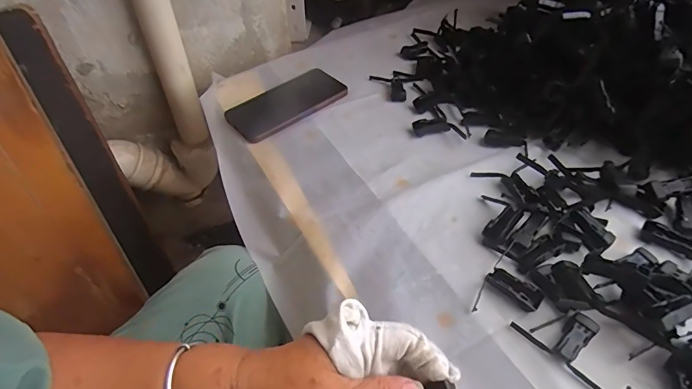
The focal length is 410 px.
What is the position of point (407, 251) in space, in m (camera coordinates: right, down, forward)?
(0.061, 0.057, 0.415)

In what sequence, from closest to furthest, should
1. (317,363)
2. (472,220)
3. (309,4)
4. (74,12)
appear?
(317,363) → (472,220) → (74,12) → (309,4)

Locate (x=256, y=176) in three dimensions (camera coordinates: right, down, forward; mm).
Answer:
(-109, -21, 496)

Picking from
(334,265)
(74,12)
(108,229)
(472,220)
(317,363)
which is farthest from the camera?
(108,229)

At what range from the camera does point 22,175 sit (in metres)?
0.566

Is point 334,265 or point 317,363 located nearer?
point 317,363

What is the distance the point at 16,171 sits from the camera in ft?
1.832

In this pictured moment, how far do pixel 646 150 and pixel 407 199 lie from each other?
0.268 metres

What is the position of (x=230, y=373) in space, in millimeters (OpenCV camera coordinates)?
(-72, 111, 258)

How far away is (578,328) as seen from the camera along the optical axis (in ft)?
1.137

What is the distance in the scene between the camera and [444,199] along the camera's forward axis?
1.489 ft

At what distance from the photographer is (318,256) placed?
0.406 m

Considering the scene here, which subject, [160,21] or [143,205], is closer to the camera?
[160,21]

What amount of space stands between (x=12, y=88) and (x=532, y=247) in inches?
25.39

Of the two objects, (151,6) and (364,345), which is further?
(151,6)

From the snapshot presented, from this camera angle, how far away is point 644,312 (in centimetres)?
32.5

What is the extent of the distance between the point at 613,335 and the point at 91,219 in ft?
2.308

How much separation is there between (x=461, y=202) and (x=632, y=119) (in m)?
0.219

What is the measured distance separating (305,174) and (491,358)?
26.9 cm

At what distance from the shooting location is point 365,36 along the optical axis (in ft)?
2.302

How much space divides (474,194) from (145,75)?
538mm

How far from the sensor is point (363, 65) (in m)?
0.630

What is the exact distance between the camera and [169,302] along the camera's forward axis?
0.403m
